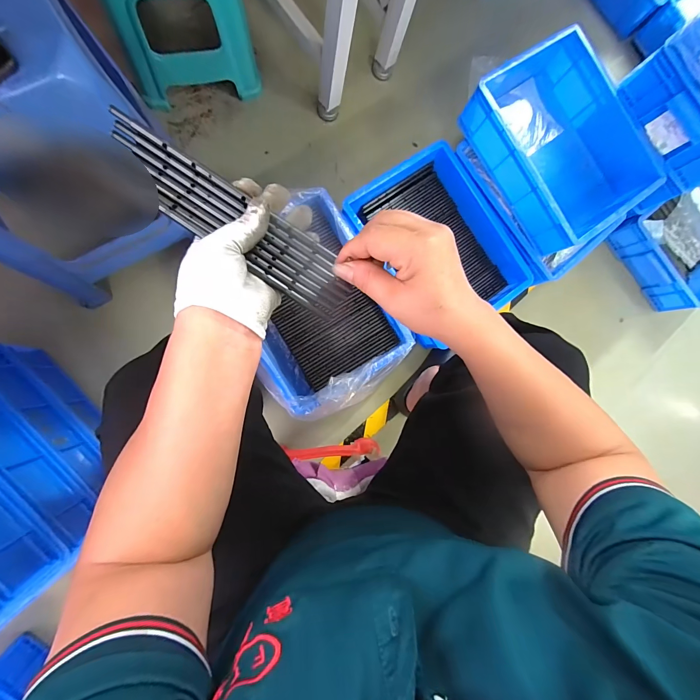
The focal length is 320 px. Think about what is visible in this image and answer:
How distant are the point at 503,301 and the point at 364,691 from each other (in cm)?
75.6

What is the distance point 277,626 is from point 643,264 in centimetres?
125.6

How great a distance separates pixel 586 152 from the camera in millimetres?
851

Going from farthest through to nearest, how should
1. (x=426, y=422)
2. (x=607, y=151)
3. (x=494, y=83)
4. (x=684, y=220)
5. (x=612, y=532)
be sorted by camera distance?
(x=684, y=220), (x=607, y=151), (x=494, y=83), (x=426, y=422), (x=612, y=532)

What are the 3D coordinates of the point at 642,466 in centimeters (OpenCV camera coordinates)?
(26.2, 10.5, 28.8)

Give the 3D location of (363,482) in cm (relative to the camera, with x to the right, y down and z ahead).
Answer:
(2.2, 22.5, 54.6)

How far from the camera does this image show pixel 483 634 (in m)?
0.18

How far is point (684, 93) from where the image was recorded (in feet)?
2.25

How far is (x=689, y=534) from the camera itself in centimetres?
20.9

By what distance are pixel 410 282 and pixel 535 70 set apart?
948 mm

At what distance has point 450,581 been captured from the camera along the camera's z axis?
0.724 ft

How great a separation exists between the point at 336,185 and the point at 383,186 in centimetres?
14.1

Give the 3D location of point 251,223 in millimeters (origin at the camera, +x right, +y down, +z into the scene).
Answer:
(-80, -102, 259)

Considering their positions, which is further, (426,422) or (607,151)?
(607,151)

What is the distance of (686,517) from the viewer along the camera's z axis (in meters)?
0.22

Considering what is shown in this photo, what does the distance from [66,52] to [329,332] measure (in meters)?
0.54

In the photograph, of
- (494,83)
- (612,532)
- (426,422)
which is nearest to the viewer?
(612,532)

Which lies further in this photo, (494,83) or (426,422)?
(494,83)

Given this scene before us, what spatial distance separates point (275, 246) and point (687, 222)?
1.38 metres

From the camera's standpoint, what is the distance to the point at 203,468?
9.75 inches

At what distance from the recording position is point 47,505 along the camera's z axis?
443mm

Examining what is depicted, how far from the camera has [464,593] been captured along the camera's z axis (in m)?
0.21

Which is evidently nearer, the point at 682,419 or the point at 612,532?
the point at 612,532
